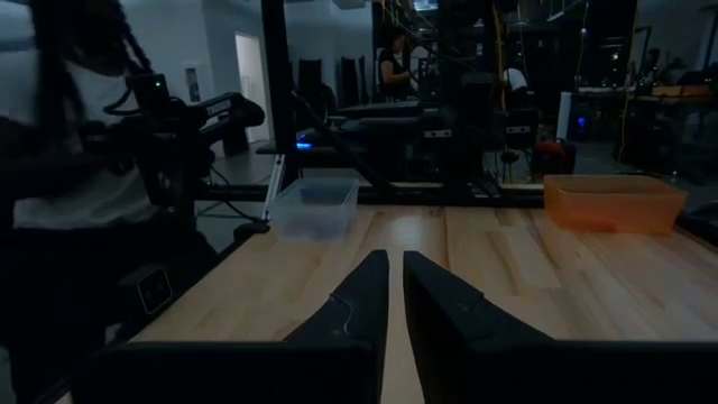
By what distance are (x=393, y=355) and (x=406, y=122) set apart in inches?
30.68

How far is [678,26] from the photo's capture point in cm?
413.4

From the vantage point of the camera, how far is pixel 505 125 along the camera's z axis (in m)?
0.575

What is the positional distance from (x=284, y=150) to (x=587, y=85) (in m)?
5.219

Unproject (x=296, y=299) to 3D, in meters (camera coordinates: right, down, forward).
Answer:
(-0.080, 0.116, 0.439)

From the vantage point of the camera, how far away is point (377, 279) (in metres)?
0.084

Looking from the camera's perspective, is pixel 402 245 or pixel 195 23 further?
pixel 195 23

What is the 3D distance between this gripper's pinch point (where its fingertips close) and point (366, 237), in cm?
50.3

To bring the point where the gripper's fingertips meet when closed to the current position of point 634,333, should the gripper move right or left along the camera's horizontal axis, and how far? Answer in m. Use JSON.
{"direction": "right", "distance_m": 0.261}

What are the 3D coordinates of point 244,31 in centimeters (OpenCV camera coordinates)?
(-177.5, -256.3, 539.2)

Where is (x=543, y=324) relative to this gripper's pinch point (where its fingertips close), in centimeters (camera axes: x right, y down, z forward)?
(17.9, 10.9, 26.9)

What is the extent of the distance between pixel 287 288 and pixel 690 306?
46.2 centimetres

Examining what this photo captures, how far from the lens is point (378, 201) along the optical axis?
776mm

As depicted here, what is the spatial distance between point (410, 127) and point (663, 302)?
0.727m

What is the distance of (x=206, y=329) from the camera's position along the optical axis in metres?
0.388

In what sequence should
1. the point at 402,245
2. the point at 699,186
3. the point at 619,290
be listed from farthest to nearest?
the point at 699,186 → the point at 402,245 → the point at 619,290

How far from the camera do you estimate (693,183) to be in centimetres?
355.6

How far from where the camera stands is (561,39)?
483.2 centimetres

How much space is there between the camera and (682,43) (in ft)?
13.471

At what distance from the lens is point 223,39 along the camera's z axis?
5141mm

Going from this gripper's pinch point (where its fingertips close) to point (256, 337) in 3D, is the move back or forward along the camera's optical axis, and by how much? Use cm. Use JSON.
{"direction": "forward", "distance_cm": 26.4}

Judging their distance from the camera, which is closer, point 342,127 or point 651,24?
point 342,127

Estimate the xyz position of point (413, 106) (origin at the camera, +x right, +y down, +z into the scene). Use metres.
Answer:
(0.152, -0.291, 1.086)

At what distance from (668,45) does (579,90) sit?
3.161ft

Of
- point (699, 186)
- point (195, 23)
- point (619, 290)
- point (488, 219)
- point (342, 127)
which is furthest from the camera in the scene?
point (195, 23)

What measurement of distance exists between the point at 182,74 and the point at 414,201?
16.300ft
